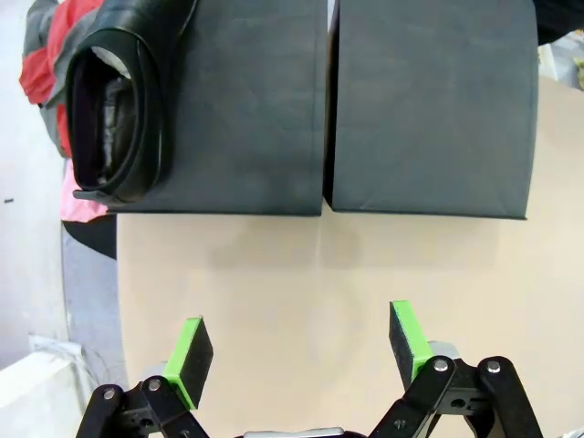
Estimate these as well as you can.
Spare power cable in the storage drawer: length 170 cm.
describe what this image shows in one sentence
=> A two-fingered gripper with green-edged pads faces a beige tabletop holding two dark boxes and a black shoe, with some red, grey and pink fabric at the upper left.
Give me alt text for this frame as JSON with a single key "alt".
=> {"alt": "Gripper view of a black shoe and two dark boxes on a beige table"}
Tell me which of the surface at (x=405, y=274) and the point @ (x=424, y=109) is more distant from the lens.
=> the surface at (x=405, y=274)
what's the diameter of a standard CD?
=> A standard CD is 120 mm in diameter.
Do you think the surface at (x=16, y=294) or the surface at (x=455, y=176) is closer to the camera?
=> the surface at (x=455, y=176)
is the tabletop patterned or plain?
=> Plain beige, no pattern
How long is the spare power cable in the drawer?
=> The spare power cable is 170 cm long.
